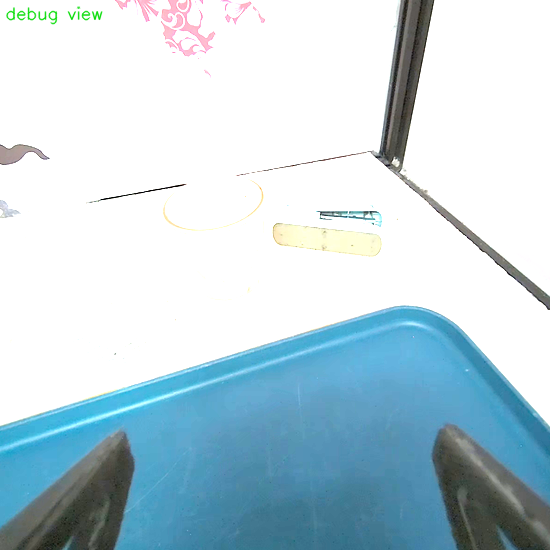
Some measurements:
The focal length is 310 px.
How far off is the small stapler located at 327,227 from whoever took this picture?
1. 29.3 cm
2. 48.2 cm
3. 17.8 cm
1. 29.3 cm
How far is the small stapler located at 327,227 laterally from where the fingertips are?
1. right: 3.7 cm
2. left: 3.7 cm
1. right: 3.7 cm
